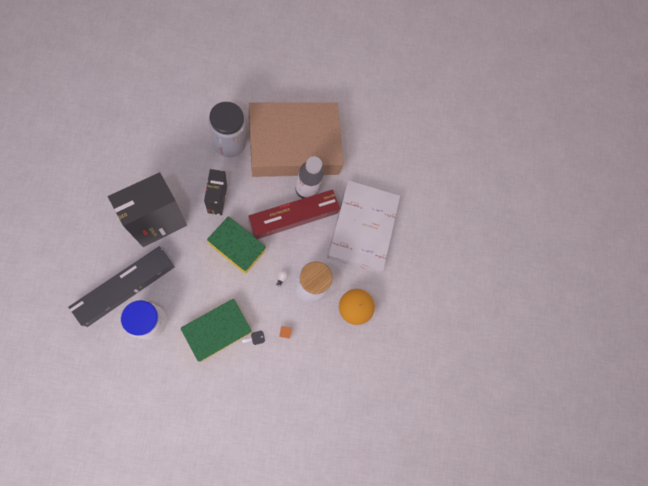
So how far is the box at x=147, y=210 from the jar at x=143, y=319, in cm?
=> 19.2 cm
If you stretched a string from the spot at x=352, y=263 straight to the spot at x=154, y=244, how long would it be, in cm?
=> 40.6 cm
Work out how far the spot at x=352, y=263 is from the camera's viewpoint. In cm, please.
=> 102.0 cm
Need depth of the jar at x=143, y=319 from the camera. In cm, please.
=> 85.1 cm
Who is nearer to the camera, the box at x=147, y=210 or the spot at x=154, y=244?
=> The box at x=147, y=210
Tell me the distance between the camera and the spot at x=132, y=419. In cm, please.
=> 89.7 cm
Find the depth of the spot at x=330, y=213. In cm, please.
=> 102.1 cm
How far off is the spot at x=137, y=265 from whoever took this picture, in cm?
=> 93.0 cm
